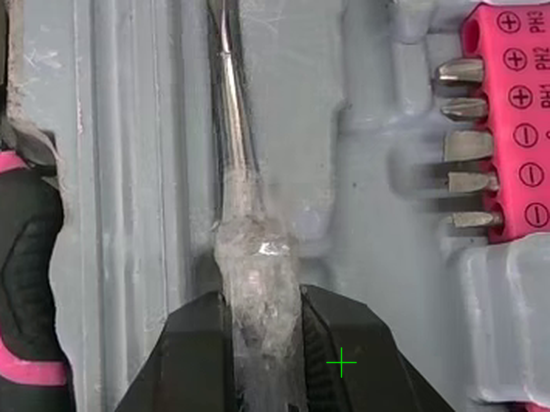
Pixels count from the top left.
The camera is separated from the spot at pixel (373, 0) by 0.13 m.
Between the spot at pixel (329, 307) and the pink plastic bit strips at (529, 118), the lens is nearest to the spot at pixel (329, 307).
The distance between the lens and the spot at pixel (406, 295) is 0.12 m.
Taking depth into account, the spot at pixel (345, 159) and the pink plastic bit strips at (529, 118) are 0.03 m apart.
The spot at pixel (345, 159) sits 0.12 m from the camera.
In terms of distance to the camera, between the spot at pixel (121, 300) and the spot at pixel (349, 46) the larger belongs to the spot at pixel (349, 46).
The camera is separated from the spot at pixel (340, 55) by 0.12 m.
